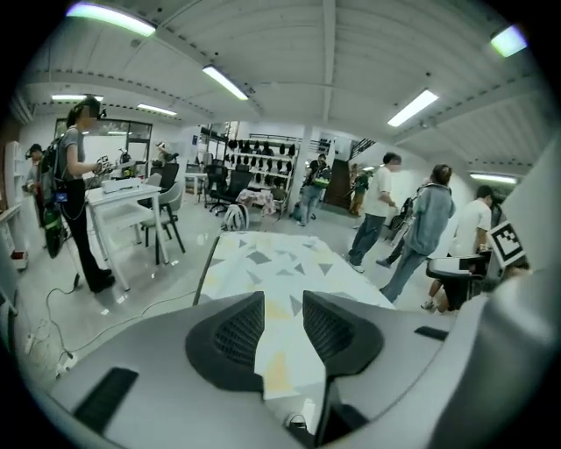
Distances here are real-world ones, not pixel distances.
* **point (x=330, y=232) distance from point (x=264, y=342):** 9.6 ft
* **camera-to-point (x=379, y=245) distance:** 9.4 ft
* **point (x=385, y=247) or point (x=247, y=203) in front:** point (x=247, y=203)
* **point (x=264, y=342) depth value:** 0.8 ft
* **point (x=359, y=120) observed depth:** 8.3 ft
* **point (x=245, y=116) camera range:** 11.2 ft
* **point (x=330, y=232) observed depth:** 9.7 ft
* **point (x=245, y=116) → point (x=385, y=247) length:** 18.0 ft
